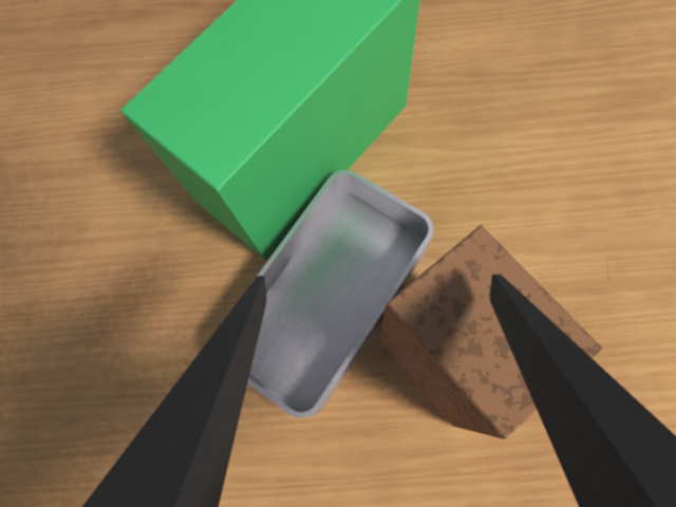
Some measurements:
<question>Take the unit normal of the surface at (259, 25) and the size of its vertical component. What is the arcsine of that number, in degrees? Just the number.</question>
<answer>90</answer>
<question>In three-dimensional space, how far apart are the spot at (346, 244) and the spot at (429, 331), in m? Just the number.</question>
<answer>0.130</answer>
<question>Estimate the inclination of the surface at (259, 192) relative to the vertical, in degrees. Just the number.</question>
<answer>0</answer>
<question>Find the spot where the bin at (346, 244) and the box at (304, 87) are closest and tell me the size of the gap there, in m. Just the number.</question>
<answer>0.004</answer>
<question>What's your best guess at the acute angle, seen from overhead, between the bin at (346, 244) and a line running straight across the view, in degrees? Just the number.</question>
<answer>56</answer>
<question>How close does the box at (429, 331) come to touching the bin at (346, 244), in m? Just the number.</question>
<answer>0.005</answer>
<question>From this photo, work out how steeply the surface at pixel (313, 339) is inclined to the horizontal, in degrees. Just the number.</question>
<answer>0</answer>
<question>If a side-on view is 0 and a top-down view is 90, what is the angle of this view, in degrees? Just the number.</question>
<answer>73</answer>
